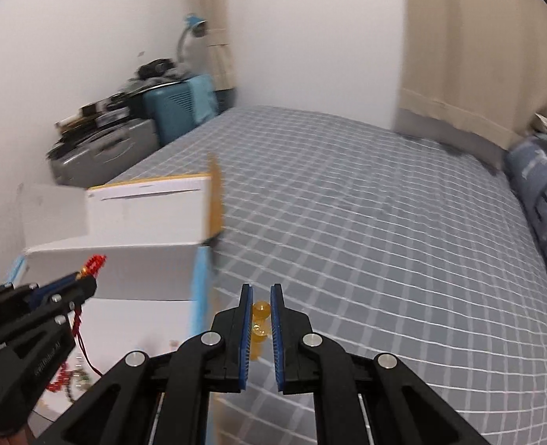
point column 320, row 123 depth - 39 in
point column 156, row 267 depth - 12 in
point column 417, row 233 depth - 20 in
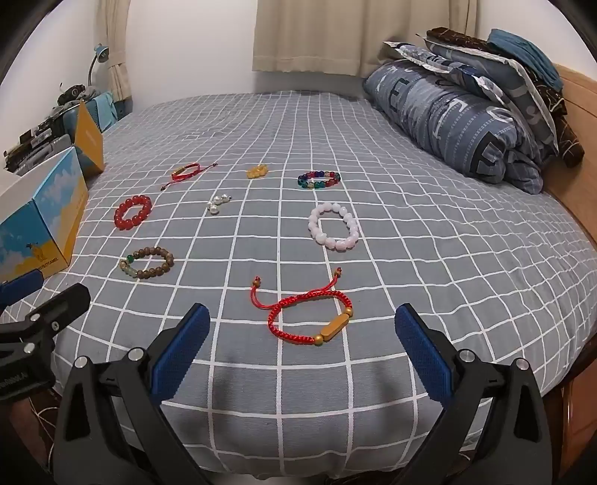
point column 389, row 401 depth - 5 in
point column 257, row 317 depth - 7 in
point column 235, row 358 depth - 6 in
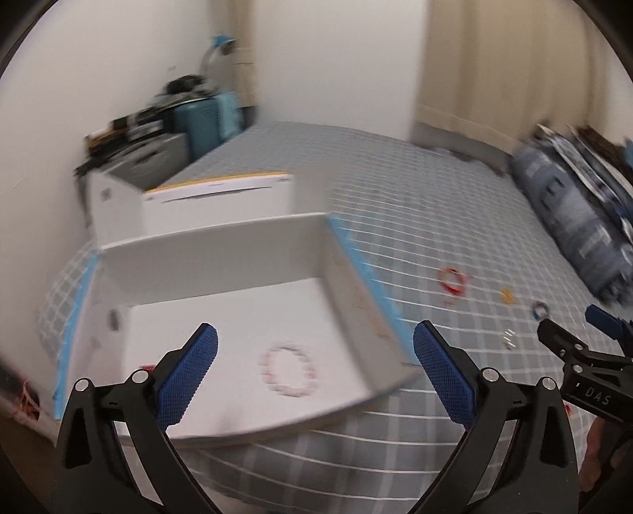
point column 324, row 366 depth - 11 in
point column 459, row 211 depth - 27 in
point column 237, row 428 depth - 8 in
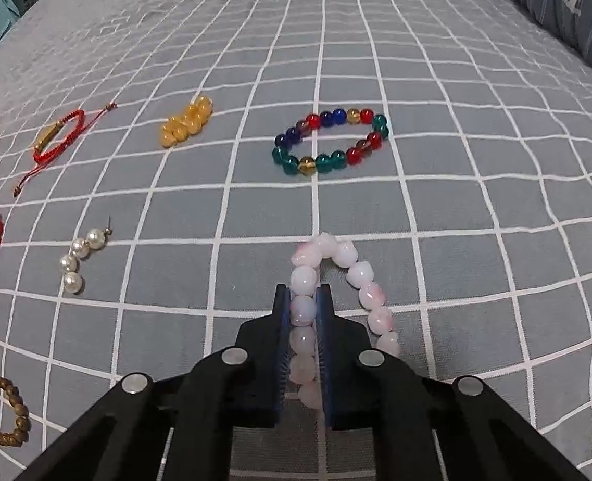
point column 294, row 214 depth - 7 in
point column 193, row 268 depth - 6 in
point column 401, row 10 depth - 13 in
